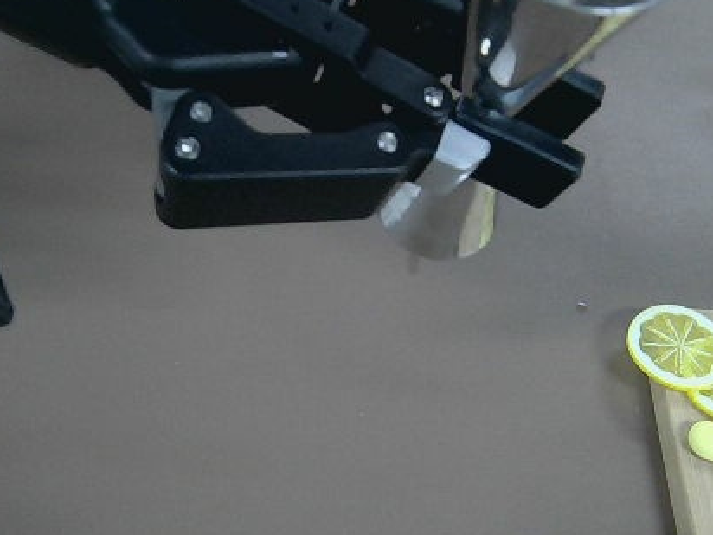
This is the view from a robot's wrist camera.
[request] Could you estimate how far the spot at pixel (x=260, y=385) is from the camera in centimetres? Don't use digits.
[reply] forty-seven centimetres
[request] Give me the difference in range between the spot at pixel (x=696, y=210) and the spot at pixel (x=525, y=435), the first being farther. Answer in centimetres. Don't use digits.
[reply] eleven centimetres
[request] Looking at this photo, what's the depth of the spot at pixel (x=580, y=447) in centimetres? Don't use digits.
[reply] forty-seven centimetres
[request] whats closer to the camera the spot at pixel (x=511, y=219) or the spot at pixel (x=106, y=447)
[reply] the spot at pixel (x=106, y=447)
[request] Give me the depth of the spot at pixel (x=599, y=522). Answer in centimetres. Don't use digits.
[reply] forty-five centimetres
